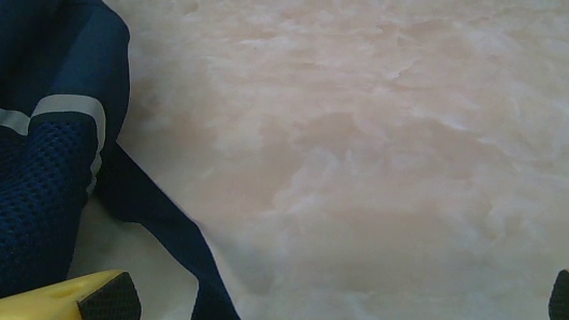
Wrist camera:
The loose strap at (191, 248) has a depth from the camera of one hundred ninety millimetres.
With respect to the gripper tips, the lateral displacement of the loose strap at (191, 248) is sixty-nine millimetres left.
